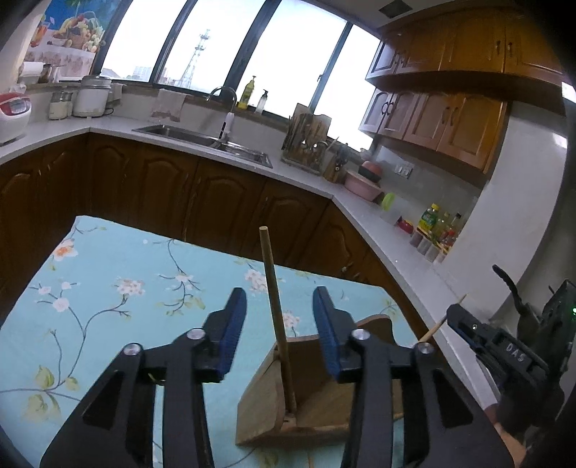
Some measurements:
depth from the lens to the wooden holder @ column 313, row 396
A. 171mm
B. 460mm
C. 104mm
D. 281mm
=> A.
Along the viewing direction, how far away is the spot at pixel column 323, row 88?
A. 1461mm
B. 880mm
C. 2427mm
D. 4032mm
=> A.
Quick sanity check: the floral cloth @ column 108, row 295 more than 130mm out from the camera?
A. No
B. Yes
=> B.
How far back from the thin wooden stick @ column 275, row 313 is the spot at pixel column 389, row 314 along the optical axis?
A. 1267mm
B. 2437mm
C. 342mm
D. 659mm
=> C.
